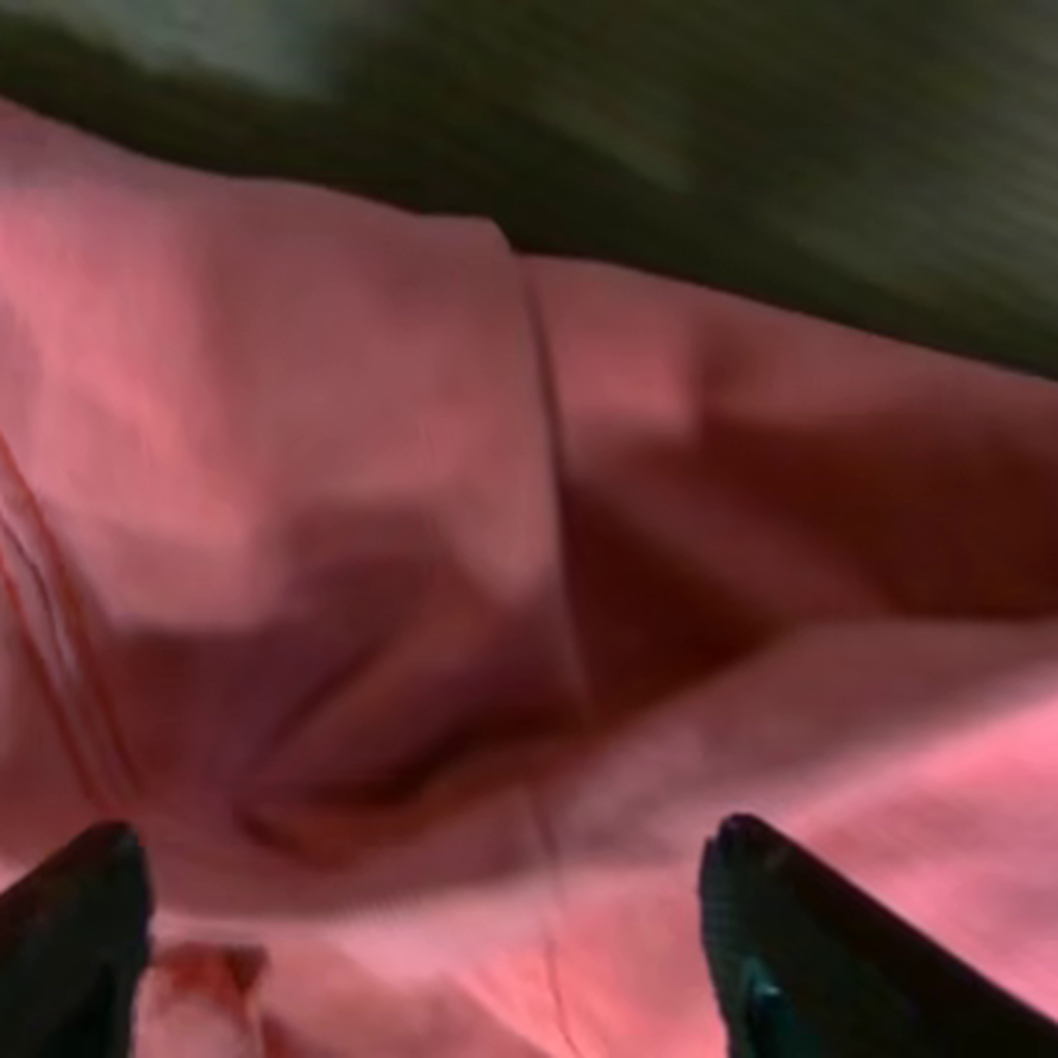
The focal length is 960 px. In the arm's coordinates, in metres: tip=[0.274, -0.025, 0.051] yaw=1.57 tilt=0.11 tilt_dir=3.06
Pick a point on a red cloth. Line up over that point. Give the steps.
Red cloth: pixel (398, 556)
Spot straight below the gripper: (419, 649)
Offset right in the image ≈ -0.003 m
Offset up in the image ≈ 0.015 m
Image right, in the arm's axes = (cos(yaw), sin(yaw)) = (cos(1.57), sin(1.57)) = (0.001, 1.000)
Image up, in the arm's axes = (-sin(yaw), cos(yaw)) = (-1.000, 0.001)
Move = offset right × image right + offset up × image up = -0.003 × (0.001, 1.000) + 0.015 × (-1.000, 0.001) = (-0.015, -0.003) m
Goal = tip + move = (0.274, -0.025) + (-0.015, -0.003) = (0.259, -0.028) m
Length of the move = √((-0.015)² + (-0.003)²) = 0.015 m
Lined up already (within 0.02 m)? 0.015 < 0.02, so yes
